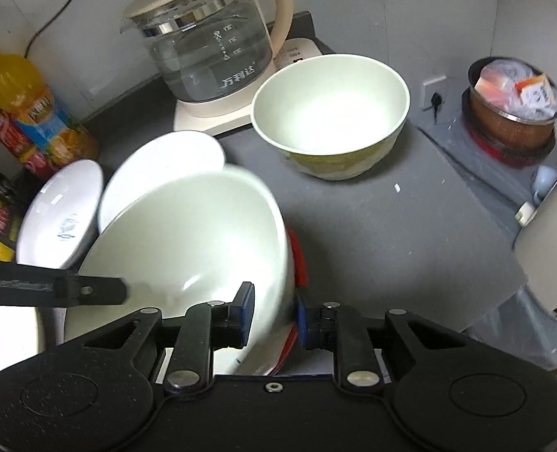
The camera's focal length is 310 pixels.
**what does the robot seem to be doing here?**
It seems to be picking up or moving a white bowl on the counter.

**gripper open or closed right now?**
The fingers look partly open, with the rim of a bowl between them.

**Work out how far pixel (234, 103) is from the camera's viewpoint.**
35.6 cm

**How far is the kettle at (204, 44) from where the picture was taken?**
28.0 cm

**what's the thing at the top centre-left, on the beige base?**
glass kettle or carafe

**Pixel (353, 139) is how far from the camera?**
32.3 cm

